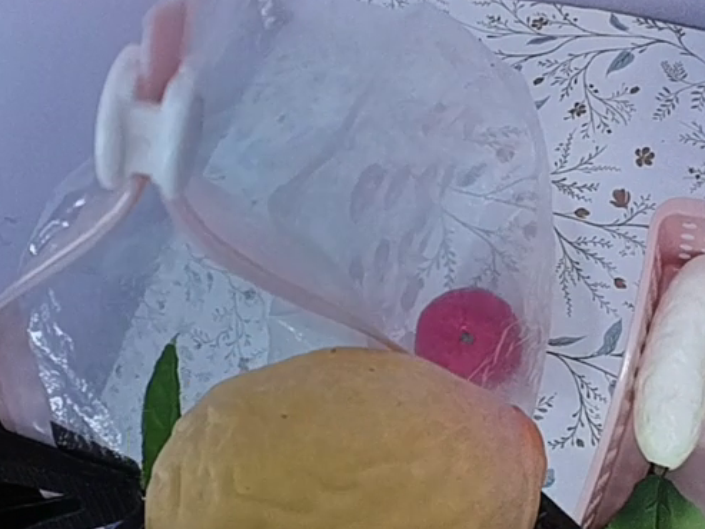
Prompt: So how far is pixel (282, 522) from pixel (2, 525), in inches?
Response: 4.2 in

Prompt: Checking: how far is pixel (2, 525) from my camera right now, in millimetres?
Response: 104 mm

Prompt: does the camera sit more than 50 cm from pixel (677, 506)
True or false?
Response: false

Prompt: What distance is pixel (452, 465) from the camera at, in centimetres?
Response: 7.2 cm

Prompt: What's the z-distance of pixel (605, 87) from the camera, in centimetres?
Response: 35.1 cm

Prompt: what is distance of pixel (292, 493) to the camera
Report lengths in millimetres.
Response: 68 mm

